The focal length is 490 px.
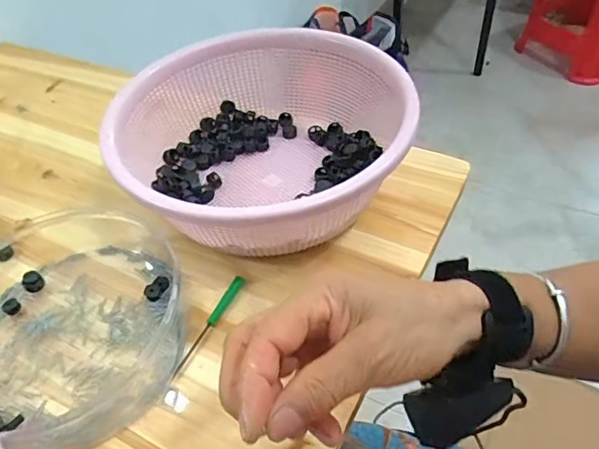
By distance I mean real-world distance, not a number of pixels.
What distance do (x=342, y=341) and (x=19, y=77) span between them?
27.27 inches

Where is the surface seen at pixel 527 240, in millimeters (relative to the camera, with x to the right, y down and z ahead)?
(659, 46, 1428)

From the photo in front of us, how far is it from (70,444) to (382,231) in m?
0.309

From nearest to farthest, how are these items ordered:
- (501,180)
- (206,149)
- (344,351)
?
(344,351) → (206,149) → (501,180)

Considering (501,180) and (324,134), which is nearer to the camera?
(324,134)

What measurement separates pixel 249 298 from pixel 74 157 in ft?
0.995

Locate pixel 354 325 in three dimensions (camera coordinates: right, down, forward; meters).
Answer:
(0.026, 0.049, 0.237)

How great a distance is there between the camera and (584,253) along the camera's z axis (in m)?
1.429

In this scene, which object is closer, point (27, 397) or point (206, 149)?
point (27, 397)

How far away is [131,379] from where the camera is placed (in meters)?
0.382

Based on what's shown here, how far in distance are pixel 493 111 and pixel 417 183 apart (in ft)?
4.675

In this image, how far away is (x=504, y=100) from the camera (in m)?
1.818

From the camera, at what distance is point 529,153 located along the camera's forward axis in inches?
64.47

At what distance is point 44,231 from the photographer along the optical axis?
0.500m

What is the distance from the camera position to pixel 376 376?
22.7 cm

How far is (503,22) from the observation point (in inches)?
90.02

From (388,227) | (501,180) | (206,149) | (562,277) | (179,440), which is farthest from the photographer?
(501,180)

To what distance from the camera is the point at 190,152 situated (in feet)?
1.759

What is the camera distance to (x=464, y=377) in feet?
0.911

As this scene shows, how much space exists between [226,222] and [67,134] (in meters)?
0.363

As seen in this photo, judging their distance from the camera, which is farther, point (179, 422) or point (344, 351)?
point (179, 422)

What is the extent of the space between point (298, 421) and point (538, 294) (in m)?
0.160

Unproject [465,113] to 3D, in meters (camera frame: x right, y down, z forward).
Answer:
(0.594, -0.396, 1.762)
